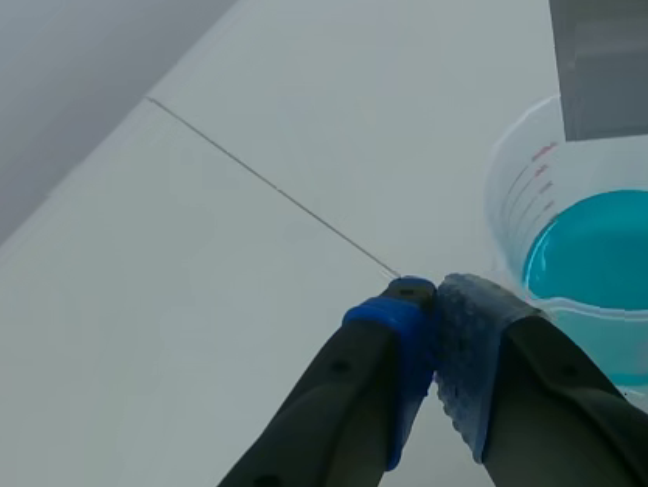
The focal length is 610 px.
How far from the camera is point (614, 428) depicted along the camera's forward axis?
0.071 meters

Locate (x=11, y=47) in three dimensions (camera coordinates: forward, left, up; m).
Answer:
(0.526, 0.251, 0.157)

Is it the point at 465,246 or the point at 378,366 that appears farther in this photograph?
the point at 465,246

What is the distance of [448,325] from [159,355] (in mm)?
262

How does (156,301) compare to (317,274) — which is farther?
(156,301)

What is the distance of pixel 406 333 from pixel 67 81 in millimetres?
540

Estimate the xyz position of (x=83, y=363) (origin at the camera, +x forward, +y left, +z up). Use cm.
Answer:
(36.9, 14.1, -7.1)

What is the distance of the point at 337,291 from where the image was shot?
317 millimetres

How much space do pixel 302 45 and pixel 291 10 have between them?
0.135 feet

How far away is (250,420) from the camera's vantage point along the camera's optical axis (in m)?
0.302

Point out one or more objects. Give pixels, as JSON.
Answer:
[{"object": "blue beaker", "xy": [637, 271]}]

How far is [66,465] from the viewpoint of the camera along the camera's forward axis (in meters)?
0.337

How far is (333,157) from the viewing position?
0.363 meters

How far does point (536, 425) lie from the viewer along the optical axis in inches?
3.38

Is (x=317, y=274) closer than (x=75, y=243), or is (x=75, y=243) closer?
(x=317, y=274)

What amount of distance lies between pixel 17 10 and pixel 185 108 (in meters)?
0.187

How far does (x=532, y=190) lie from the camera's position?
24.2cm

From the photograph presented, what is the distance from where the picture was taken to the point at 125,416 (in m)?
0.337
